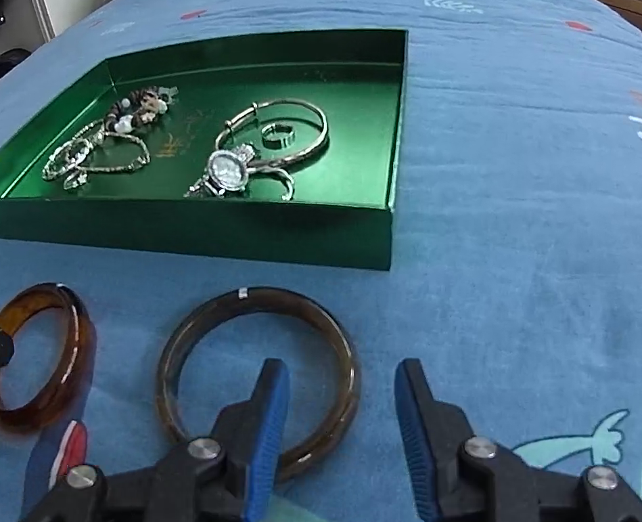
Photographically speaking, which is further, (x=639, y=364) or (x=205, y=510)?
(x=639, y=364)

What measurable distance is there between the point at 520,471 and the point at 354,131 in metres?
0.22

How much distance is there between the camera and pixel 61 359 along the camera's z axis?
14.7cm

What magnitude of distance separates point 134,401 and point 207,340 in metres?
0.04

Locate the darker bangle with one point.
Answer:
(342, 346)

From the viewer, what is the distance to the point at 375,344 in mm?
150

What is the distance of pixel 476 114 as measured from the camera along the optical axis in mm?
251

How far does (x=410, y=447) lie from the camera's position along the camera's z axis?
0.09 metres

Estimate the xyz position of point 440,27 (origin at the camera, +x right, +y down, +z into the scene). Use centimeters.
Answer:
(13.0, -26.1, 39.8)

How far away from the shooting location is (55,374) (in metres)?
0.14

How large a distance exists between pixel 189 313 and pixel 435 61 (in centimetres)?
28.7

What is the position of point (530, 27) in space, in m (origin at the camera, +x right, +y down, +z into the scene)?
(0.250, -0.285, 0.398)

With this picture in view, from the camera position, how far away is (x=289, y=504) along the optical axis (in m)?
0.12

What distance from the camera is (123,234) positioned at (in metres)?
0.19

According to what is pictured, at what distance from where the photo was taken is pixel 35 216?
0.645 ft

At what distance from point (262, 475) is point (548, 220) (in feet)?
0.56

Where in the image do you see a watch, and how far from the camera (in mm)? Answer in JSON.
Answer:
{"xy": [228, 173], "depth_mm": 211}

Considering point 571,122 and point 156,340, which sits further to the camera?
point 571,122

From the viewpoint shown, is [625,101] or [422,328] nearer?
[422,328]
